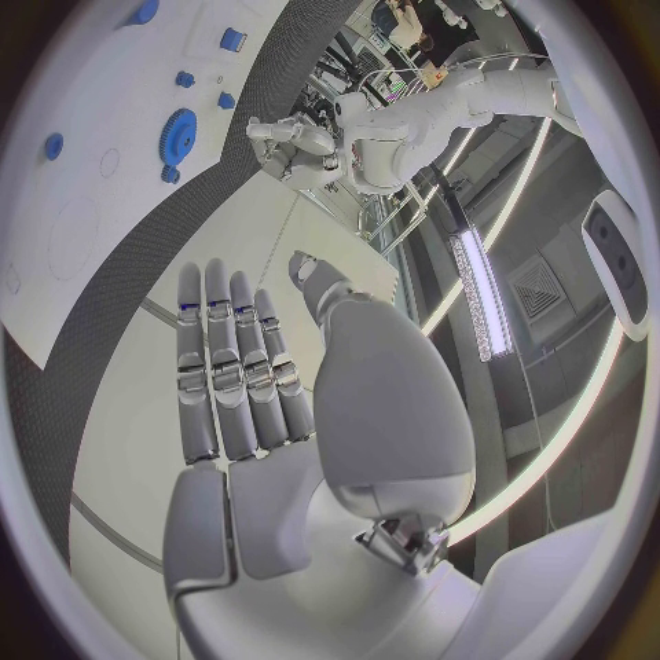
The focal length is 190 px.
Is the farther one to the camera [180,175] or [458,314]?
[458,314]

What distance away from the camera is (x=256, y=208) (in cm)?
115.0

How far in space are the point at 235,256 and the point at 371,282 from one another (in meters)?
1.052

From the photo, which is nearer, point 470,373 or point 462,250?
point 462,250

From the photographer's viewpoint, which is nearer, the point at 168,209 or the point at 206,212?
the point at 168,209

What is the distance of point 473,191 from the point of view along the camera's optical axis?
2.331 metres

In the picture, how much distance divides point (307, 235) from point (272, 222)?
25.8 centimetres

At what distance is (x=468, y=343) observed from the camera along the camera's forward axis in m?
1.850

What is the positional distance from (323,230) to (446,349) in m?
1.920

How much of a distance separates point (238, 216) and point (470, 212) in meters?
3.584

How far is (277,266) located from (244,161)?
86.6 cm

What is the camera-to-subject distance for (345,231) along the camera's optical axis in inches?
52.74

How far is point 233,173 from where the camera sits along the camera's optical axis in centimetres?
37.9

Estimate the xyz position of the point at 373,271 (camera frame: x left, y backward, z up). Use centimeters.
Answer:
(-40.6, -147.4, 38.4)

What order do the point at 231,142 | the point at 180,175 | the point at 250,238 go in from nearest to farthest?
1. the point at 180,175
2. the point at 231,142
3. the point at 250,238

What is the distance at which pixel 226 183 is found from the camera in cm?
37.5

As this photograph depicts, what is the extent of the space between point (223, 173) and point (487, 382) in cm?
250.4

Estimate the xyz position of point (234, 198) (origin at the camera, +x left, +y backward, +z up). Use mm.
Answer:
(616, -1083, 726)

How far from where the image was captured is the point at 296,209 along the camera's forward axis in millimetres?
1227

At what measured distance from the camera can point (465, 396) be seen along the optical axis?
69.75 inches

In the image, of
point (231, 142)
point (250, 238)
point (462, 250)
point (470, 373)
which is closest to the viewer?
point (231, 142)

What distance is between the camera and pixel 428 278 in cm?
246.7

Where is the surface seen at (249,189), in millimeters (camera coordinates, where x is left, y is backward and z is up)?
(521, -1111, 793)
